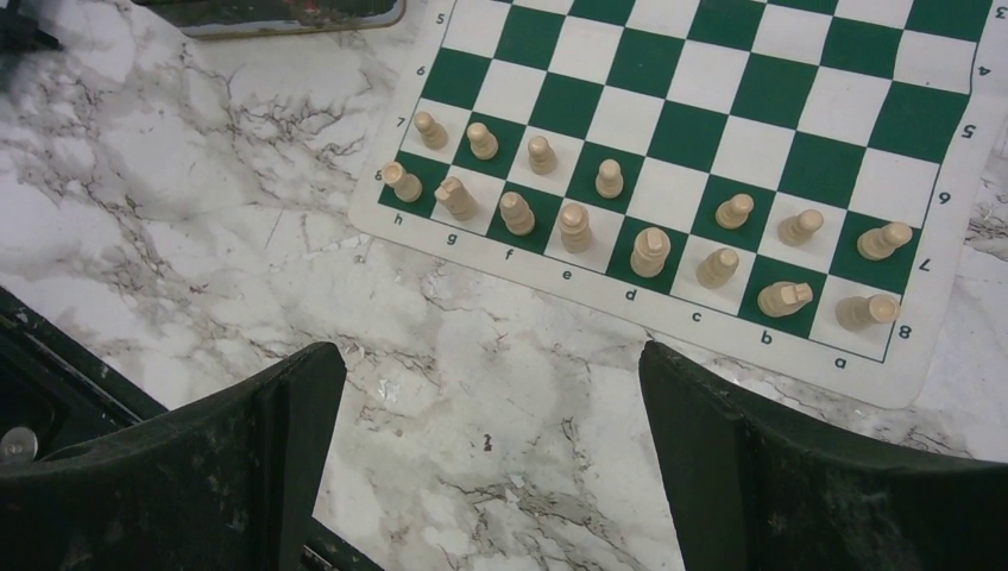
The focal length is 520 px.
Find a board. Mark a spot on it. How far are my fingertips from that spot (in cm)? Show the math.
Where the fingertips would meet: at (488, 354), depth ≈ 14.9 cm
Board: at (761, 107), depth ≈ 29.1 cm
Ahead = object depth - fingertip depth = 29.1 - 14.9 = 14.2 cm
Right of the fingertips ≈ 15.0 cm
Down from the fingertips ≈ -12.2 cm
Total distance = √(ahead² + right² + down²) = √(14.2² + 15.0² + (-12.2)²) = 24.0 cm
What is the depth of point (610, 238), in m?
0.296
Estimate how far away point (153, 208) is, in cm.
36.0
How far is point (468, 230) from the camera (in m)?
0.313
